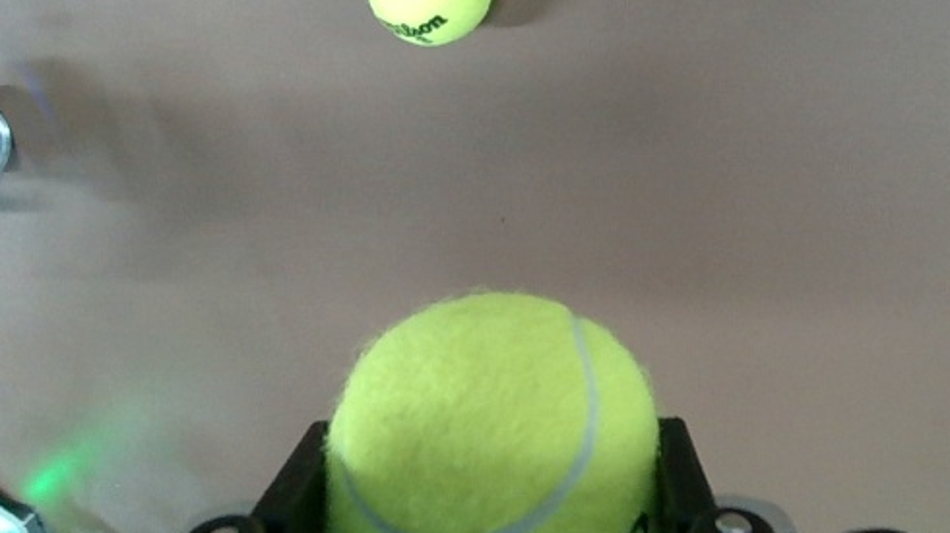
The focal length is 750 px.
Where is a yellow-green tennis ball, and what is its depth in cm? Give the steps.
Location: (493, 435)
Edge pixels: (328, 465), (654, 465)
Span in pixels = 654 - 328 = 326 px
Physical span ≈ 5.8 cm
Depth = focal length · physical span / span in pixels = 750 · 5.8 / 326 = 13.3 cm
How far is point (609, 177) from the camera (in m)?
0.462
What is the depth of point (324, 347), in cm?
62.0
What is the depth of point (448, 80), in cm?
47.0
